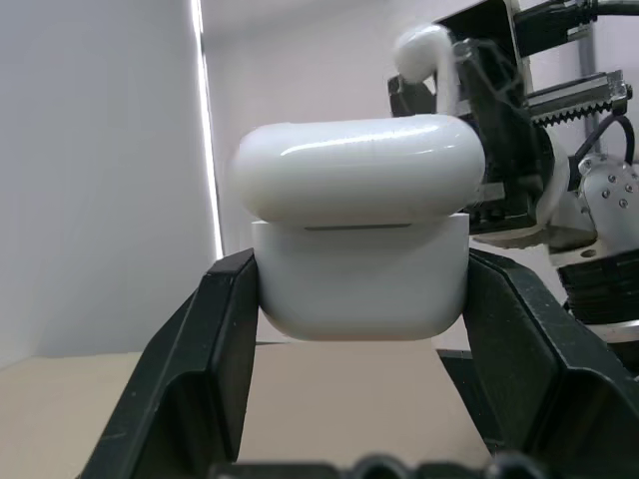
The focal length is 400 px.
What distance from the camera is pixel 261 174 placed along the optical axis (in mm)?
74

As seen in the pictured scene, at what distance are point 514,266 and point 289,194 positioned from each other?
4.7 cm

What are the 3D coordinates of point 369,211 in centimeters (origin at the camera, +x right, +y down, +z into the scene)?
(1.0, -0.6, 7.7)

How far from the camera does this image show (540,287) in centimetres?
7.1

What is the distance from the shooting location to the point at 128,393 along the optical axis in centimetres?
6.0

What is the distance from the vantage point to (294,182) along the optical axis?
0.074m

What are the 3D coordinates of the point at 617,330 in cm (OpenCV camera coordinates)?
(19.6, 5.8, 25.3)

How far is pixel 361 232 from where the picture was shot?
0.086 m

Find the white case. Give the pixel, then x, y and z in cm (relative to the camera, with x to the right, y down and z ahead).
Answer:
[360,220], at (0.9, -0.4, 7.9)

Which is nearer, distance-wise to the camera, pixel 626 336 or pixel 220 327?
pixel 220 327

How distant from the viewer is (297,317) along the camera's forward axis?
9.2 centimetres

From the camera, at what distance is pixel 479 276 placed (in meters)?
0.084

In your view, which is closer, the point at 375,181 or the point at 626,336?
the point at 375,181

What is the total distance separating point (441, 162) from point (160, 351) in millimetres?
59

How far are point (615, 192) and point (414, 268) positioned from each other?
0.231m

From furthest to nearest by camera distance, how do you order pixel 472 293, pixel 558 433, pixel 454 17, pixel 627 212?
pixel 627 212 → pixel 454 17 → pixel 472 293 → pixel 558 433

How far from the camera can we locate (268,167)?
0.074 meters
